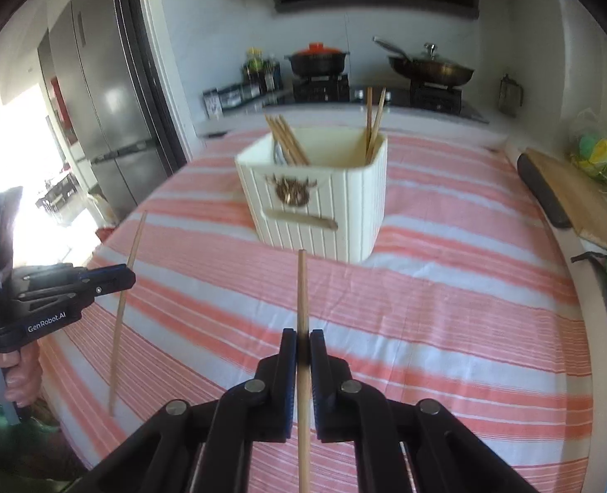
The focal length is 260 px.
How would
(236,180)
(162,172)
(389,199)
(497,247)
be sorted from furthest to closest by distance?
(162,172) → (236,180) → (389,199) → (497,247)

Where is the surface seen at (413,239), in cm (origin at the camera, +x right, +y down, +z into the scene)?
(14.6, -1.1, 31.6)

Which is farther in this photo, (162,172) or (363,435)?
(162,172)

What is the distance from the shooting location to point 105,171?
112.1 centimetres

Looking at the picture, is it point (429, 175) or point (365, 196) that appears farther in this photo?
point (429, 175)

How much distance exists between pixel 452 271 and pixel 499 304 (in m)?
0.074

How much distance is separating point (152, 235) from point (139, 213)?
5.09 inches

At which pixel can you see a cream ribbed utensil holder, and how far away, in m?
(326, 226), 0.279 m

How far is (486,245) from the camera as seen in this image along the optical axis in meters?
0.290

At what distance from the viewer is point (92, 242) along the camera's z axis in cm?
152.2

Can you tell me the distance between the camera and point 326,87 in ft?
2.669

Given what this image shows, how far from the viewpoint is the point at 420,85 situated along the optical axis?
26.91 inches

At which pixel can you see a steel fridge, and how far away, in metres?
(111, 106), 0.762 metres

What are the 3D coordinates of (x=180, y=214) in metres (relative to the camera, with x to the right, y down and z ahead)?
(-0.233, -0.064, 0.443)

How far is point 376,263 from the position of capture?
298mm

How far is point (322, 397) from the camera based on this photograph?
0.217 feet

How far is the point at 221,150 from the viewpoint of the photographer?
658mm

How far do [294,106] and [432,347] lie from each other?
0.765m

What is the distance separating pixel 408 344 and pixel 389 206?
0.722 ft
